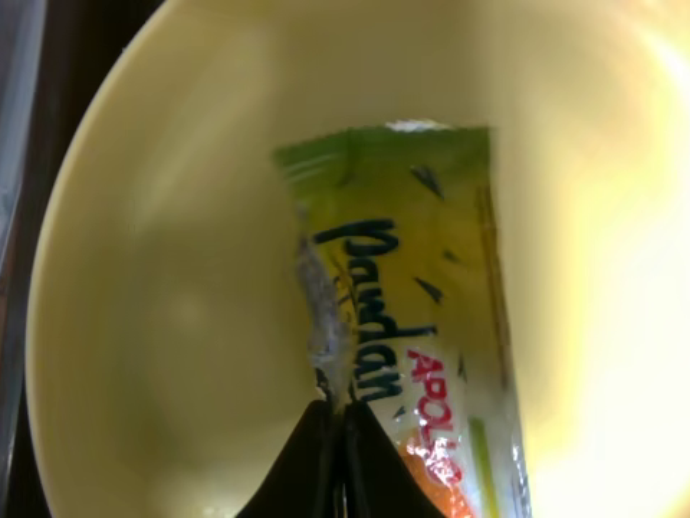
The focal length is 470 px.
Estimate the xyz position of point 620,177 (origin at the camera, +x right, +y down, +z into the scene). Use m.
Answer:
(0.067, -0.020, 0.115)

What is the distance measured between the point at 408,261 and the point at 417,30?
0.162 ft

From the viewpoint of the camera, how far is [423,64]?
10.3 cm

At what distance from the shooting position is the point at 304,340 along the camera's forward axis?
0.103m

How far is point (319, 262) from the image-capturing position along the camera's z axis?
0.330ft

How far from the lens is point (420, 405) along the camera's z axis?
4.05 inches

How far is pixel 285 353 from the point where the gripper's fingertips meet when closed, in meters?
0.018

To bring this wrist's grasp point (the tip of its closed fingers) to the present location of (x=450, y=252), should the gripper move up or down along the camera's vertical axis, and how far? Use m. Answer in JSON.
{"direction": "up", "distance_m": 0.035}

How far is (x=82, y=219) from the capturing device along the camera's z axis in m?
0.087

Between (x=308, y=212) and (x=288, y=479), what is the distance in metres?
0.054

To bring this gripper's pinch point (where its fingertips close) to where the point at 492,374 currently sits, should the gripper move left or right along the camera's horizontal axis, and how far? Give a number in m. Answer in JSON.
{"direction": "right", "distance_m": 0.037}

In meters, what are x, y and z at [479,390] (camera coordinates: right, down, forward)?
(0.030, 0.030, 0.107)

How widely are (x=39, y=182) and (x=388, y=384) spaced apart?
81 mm

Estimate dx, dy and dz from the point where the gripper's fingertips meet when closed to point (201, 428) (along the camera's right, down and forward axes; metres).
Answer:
(-0.028, 0.003, 0.006)

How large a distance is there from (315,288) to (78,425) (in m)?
0.055

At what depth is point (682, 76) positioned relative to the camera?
0.358 feet

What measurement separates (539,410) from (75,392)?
10.5cm

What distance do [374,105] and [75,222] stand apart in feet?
0.214

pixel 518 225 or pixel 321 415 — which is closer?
pixel 321 415

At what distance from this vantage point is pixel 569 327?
4.59 inches

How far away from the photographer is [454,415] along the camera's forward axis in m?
0.105

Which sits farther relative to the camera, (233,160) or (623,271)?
(623,271)

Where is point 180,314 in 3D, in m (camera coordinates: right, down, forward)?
(-0.035, 0.012, 0.099)

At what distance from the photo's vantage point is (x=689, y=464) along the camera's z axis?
0.119 m

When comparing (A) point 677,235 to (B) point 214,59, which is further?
(A) point 677,235
